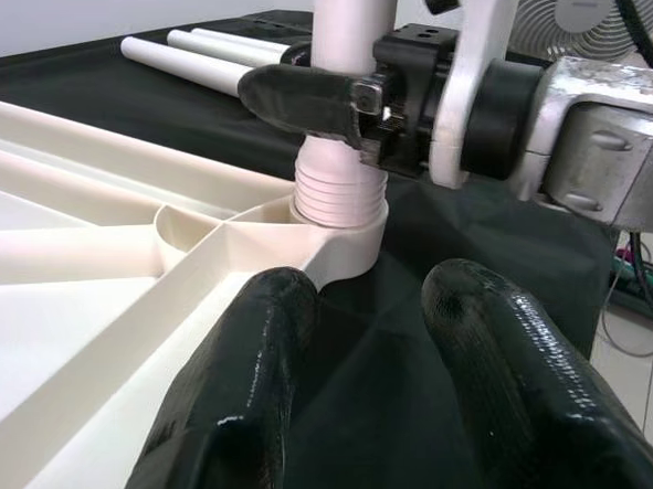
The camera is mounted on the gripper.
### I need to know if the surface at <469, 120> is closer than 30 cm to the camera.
Yes

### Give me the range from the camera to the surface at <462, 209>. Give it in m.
Estimated at 0.329 m.

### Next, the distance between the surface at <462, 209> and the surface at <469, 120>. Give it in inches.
approx 7.0 in

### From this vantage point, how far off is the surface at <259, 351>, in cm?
Looks like 6.6 cm.

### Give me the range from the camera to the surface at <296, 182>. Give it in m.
Maybe 0.226 m.

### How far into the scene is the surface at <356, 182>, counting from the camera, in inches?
Approximately 8.2 in.

